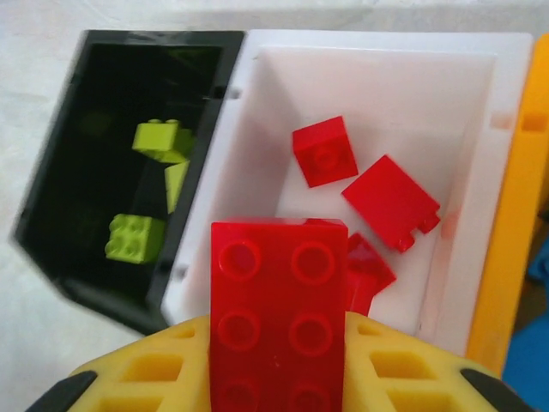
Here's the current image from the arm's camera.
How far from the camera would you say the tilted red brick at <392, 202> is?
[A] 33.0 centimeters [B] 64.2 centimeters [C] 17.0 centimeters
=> C
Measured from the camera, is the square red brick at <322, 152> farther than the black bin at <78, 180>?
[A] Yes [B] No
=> B
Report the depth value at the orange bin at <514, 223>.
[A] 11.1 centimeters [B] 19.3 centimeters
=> A
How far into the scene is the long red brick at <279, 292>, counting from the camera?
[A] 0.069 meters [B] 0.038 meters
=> A
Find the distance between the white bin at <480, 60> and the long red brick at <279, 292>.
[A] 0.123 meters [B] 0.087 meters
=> A
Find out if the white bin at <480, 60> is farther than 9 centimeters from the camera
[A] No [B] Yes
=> B
